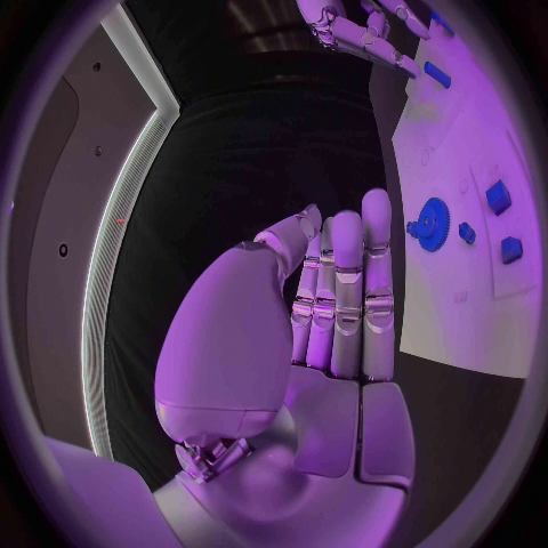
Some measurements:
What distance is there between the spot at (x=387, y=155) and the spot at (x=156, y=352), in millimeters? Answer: It's about 1309 mm.
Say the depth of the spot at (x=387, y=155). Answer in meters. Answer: 0.286 m, roughly.
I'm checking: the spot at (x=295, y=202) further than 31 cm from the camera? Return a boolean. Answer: True
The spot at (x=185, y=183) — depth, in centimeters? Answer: 95.4 cm.
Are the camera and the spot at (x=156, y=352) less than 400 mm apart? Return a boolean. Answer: False
